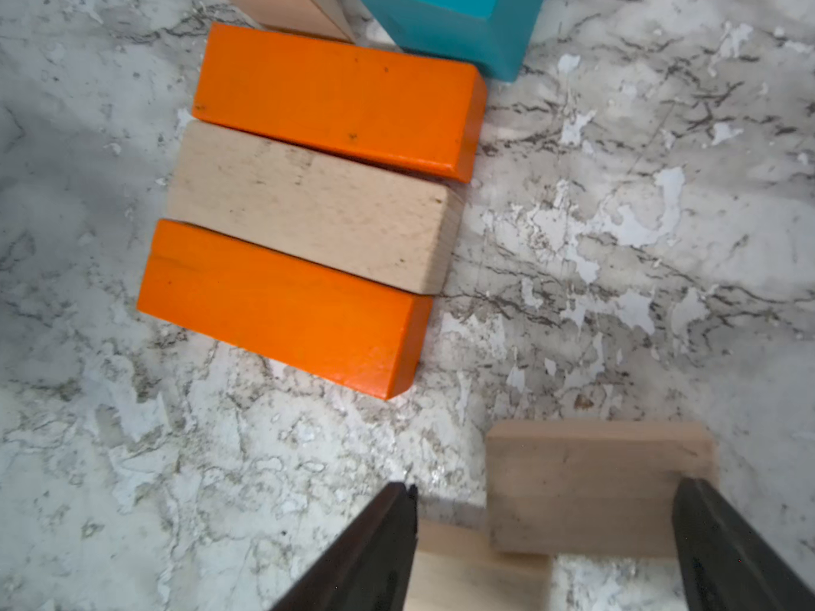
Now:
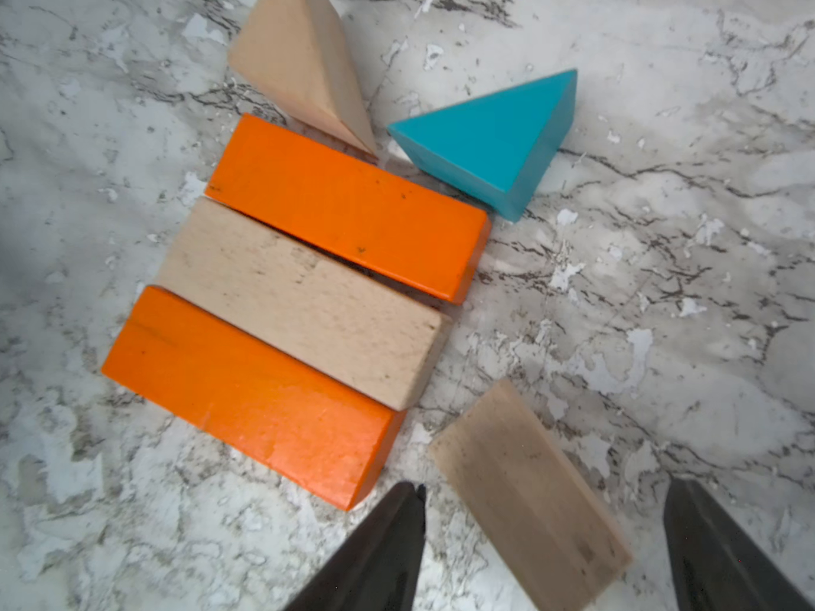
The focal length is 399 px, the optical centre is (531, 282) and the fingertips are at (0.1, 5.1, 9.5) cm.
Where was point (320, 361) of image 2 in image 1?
[334, 259]
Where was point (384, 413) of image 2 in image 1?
[405, 298]
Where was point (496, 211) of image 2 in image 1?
[489, 70]
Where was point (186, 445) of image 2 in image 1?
[232, 372]
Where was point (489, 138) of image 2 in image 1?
out of view
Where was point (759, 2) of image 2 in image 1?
out of view
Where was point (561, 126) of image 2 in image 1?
out of view
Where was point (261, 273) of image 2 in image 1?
[260, 183]
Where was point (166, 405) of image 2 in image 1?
[201, 329]
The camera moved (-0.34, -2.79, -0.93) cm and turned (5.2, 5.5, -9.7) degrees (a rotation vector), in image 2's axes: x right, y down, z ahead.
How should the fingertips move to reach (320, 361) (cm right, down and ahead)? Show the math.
Same point in image 1: (334, 259)
Lens distortion: small
With the camera's turn undone = (334, 259) rotated by (-5.2, -5.5, 9.7) degrees = (289, 257)
Shift in y = 257 - 361 = -104 px
Pixels from centre = 257 - 282 = -25 px
Depth = (focal length * move down - pixels from centre * move ahead) / shift = (399 * (-2.79) - (-25) * (-0.93)) / (-104) = (-1113.21 - 23.25) / (-104) = -1136.46 / (-104) = 10.9 cm
Right of the camera ≈ -5.8 cm
Down from the camera ≈ 2.0 cm
From the fingertips = (right, down, depth) - fingertips = (-5.8, 2.0, 10.9) - (0.1, 5.1, 9.5) = (-5.9, -3.1, 1.4) cm
Between the fingers? no
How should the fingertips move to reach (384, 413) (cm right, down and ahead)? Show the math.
Same point in image 1: (405, 298)
Lens distortion: small
With the camera's turn undone = (405, 298) rotated by (-5.2, -5.5, 9.7) degrees = (357, 310)
Shift in y = 310 - 413 = -103 px
Pixels from centre = 310 - 282 = 28 px
Depth = (focal length * move down - pixels from centre * move ahead) / shift = (399 * (-2.79) - 28 * (-0.93)) / (-103) = (-1113.21 - (-26.04)) / (-103) = -1087.17 / (-103) = 10.6 cm
Right of the camera ≈ -3.9 cm
Down from the camera ≈ 3.2 cm
From the fingertips = (right, down, depth) - fingertips = (-3.9, 3.2, 10.6) - (0.1, 5.1, 9.5) = (-4.0, -1.9, 1.1) cm
Between the fingers? no
